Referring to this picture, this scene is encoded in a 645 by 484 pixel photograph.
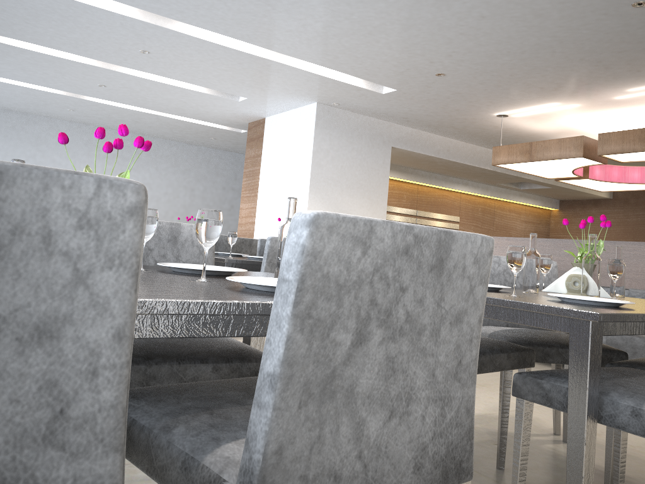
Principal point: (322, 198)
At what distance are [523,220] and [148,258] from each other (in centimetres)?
1053

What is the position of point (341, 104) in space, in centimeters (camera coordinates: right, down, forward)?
(23, -114, 678)

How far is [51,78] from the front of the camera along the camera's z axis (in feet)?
22.2

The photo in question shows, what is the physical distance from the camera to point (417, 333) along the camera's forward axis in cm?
77

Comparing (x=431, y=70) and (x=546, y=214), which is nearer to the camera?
(x=431, y=70)

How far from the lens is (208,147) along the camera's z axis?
426 inches

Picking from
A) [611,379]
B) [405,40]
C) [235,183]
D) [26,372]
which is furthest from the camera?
[235,183]

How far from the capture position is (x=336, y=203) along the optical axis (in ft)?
22.7

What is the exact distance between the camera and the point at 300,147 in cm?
698

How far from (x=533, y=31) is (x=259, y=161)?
4.44m

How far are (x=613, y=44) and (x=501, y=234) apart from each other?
6795mm

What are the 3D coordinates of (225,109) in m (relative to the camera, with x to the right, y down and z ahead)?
(-1.32, -1.21, 7.56)

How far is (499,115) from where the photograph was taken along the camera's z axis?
6655mm

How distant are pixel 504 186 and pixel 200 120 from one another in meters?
5.64

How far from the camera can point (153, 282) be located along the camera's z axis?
951mm

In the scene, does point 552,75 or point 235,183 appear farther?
point 235,183

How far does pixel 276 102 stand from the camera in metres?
6.96

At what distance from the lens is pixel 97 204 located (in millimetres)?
447

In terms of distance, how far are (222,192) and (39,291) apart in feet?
35.0

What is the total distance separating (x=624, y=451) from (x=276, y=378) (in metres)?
1.48

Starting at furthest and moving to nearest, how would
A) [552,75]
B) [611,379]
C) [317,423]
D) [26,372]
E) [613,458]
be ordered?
[552,75], [613,458], [611,379], [317,423], [26,372]

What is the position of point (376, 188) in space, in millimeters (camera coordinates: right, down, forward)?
(705, -131, 7289)

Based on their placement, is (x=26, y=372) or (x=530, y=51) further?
(x=530, y=51)
